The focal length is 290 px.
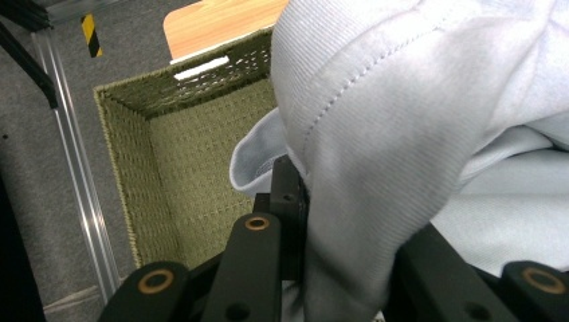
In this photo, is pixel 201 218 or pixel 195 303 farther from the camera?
pixel 201 218

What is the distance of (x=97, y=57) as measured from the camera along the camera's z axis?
117.6cm

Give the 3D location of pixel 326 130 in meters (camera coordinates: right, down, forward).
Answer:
(0.011, -0.008, 0.074)

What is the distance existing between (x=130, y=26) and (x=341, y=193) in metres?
1.394

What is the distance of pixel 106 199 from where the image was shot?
1133 millimetres

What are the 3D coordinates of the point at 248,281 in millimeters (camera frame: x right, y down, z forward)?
(-7, 23, 56)

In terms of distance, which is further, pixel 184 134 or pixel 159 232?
pixel 184 134

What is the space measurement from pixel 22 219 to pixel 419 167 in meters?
1.549

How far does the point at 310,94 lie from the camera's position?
7.6 cm

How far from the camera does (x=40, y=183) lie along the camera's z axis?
1.157m

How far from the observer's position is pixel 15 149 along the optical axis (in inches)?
46.41

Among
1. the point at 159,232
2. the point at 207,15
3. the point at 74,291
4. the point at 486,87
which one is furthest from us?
the point at 74,291

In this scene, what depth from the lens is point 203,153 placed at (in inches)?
17.96

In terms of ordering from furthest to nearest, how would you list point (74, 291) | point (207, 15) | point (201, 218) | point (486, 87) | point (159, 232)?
point (74, 291)
point (207, 15)
point (201, 218)
point (159, 232)
point (486, 87)

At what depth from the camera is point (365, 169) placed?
0.222 ft

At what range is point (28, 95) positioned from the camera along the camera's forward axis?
1.193 m

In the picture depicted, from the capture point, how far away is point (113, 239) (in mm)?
1117

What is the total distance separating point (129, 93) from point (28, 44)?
122.2 centimetres

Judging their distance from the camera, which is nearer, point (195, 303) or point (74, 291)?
point (195, 303)

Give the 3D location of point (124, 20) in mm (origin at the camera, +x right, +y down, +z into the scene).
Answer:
(-656, -574, 1181)

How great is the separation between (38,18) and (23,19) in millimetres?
46

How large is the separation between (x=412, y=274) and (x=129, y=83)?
410 mm

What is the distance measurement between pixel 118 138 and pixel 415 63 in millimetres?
392
